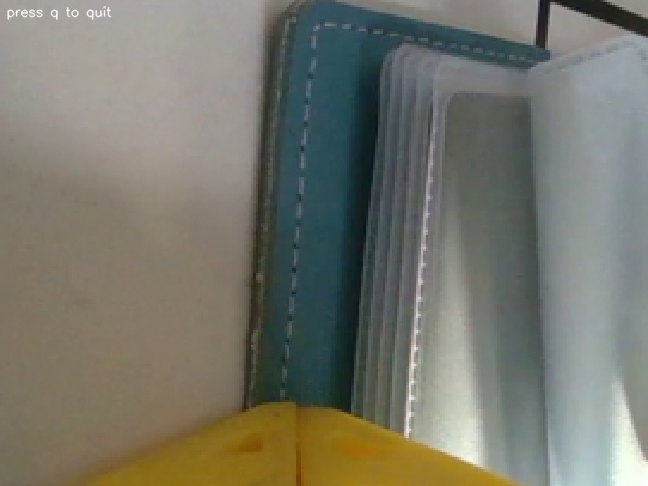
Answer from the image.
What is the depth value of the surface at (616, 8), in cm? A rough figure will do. 15 centimetres
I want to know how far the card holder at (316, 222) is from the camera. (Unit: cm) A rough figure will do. 9 centimetres
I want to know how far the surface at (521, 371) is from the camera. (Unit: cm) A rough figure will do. 11 centimetres
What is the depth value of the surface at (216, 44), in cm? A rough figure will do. 8 centimetres
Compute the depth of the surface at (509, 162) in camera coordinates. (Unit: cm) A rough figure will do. 10 centimetres
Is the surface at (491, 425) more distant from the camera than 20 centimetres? Nope
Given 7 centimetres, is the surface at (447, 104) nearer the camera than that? Nope
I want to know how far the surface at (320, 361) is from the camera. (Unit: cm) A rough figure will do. 10 centimetres
